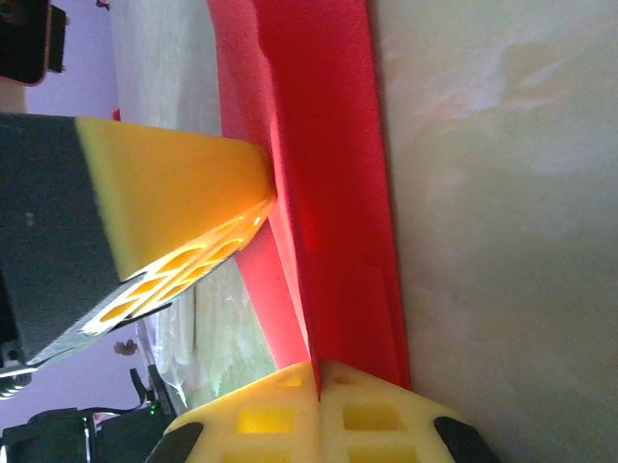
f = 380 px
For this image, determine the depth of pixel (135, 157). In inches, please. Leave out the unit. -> 3.1
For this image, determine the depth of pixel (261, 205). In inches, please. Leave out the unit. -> 3.7
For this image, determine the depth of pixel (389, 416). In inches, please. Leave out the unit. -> 2.8
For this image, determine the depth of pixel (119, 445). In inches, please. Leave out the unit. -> 14.7
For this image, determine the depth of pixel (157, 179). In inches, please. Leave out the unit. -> 3.2
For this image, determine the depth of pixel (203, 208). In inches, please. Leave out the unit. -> 3.3
